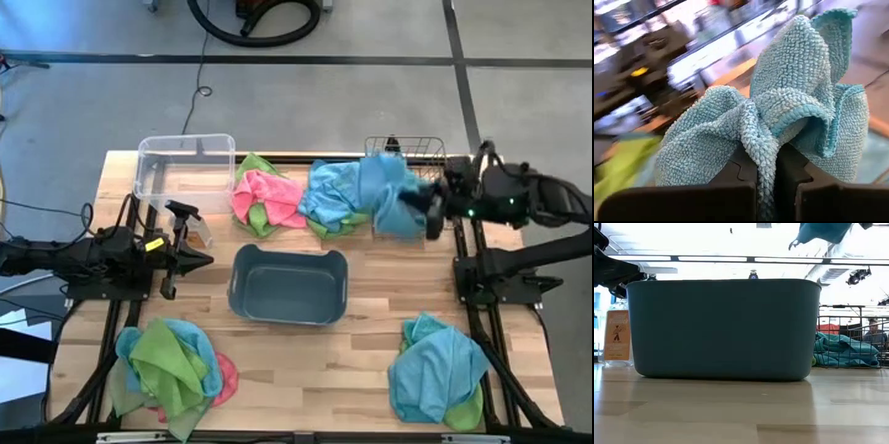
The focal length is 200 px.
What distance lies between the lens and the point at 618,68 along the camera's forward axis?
1048 mm

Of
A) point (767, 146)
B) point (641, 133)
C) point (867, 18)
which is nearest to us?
point (767, 146)

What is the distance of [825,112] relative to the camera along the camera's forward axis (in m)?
0.087

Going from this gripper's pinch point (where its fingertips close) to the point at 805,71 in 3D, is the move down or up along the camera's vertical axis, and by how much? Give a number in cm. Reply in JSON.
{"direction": "up", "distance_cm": 3.7}

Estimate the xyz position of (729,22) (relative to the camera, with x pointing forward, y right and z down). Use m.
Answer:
(3.505, -0.207, -1.541)

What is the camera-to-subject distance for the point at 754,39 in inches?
129.60

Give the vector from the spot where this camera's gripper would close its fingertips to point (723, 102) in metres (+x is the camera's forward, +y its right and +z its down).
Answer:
(0.008, -0.025, -0.023)

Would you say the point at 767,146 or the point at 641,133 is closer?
the point at 767,146

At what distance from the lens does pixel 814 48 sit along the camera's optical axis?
0.304 ft

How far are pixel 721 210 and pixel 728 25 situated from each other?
3.808 meters

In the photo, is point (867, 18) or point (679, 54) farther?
point (867, 18)

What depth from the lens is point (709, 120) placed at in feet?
0.376

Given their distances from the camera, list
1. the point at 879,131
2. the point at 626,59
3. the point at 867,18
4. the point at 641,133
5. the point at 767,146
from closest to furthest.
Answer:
the point at 767,146 < the point at 879,131 < the point at 641,133 < the point at 626,59 < the point at 867,18

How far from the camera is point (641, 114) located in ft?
1.832

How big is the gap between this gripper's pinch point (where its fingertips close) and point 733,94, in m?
0.034

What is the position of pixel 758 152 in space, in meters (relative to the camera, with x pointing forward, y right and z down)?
(0.075, 0.007, 0.016)

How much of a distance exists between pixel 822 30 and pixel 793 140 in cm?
6.2

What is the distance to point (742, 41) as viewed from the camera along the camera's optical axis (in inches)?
131.69

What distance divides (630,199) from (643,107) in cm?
58.5

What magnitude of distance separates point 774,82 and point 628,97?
1151 millimetres

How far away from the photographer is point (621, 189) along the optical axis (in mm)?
566

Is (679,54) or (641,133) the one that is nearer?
(641,133)

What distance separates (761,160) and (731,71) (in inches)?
35.06

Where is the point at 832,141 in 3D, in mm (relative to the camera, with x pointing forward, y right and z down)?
(100, 47, 16)

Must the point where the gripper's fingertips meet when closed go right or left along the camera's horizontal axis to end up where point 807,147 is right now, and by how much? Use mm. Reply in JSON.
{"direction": "right", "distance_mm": 20}

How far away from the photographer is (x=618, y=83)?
1.129 meters

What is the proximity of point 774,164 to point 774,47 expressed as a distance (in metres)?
0.059
